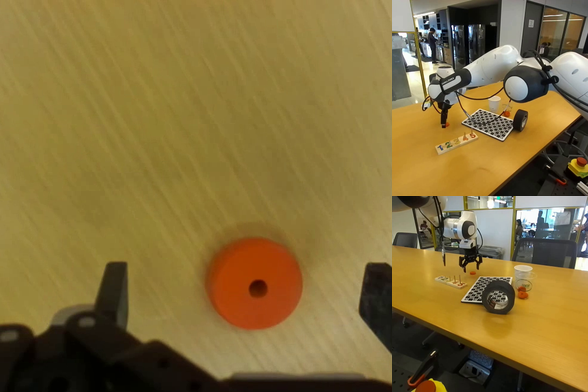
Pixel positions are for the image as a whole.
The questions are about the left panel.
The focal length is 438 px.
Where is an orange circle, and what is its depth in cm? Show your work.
Position in the image: (255, 271)
Endpoints: (205, 283), (302, 283)
Apparent size = 302 − 205 = 97 px
True size ≈ 3.8 cm
Distance from the camera = focal length × true size / apparent size = 438 × 3.8 / 97 = 17.2 cm
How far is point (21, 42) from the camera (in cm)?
15.7
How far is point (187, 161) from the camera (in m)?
0.168
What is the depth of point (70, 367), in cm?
11.2
